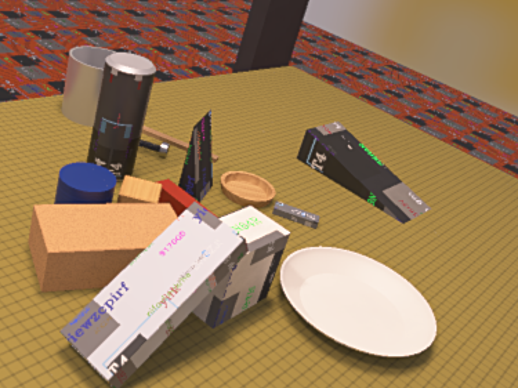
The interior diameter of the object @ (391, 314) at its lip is 5.7 in.
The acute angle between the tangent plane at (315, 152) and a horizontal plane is 89°.
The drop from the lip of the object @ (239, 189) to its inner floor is 0.4 in.
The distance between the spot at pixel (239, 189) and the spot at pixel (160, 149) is 4.2 in.
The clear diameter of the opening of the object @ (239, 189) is 2.3 in.
